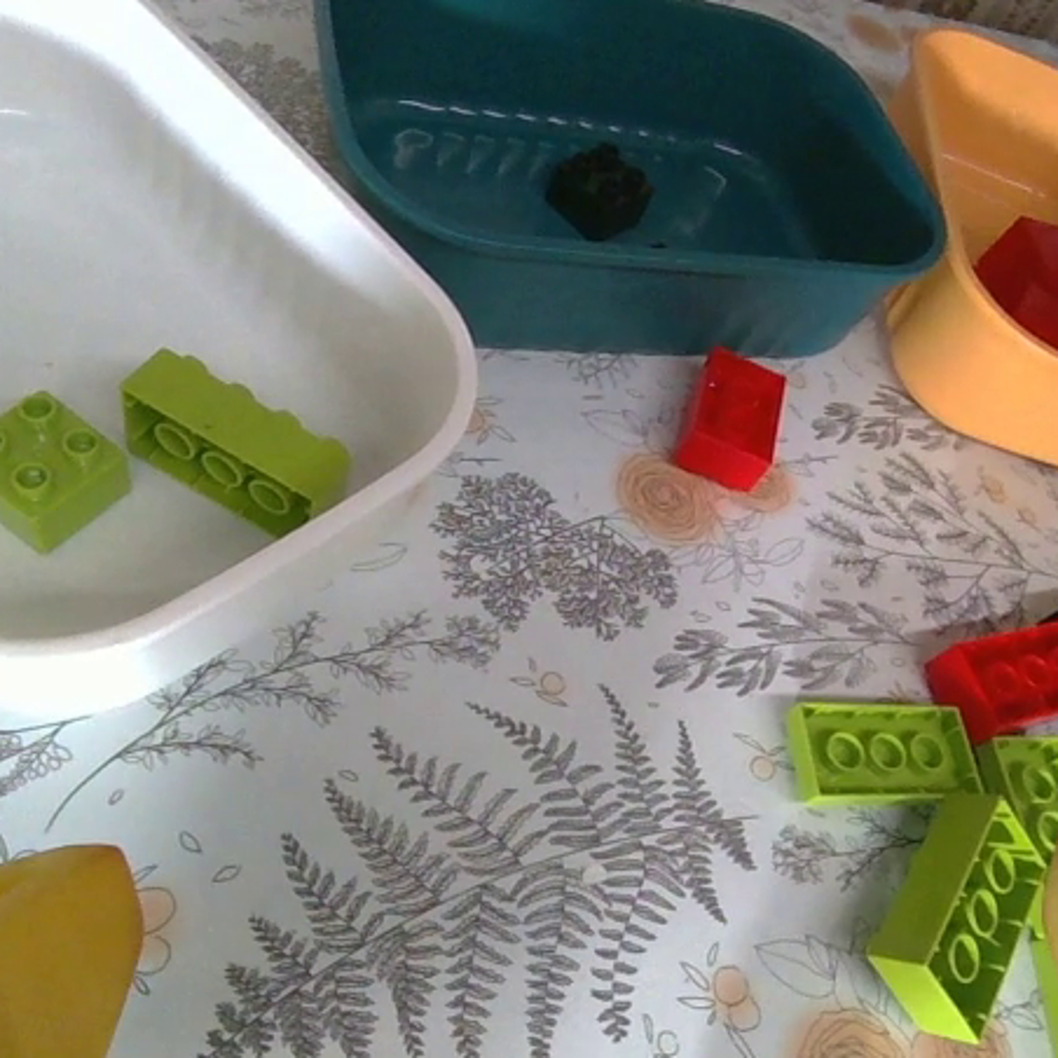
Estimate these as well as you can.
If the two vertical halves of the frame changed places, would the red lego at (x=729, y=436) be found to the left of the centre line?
yes
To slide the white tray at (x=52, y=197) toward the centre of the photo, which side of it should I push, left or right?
left
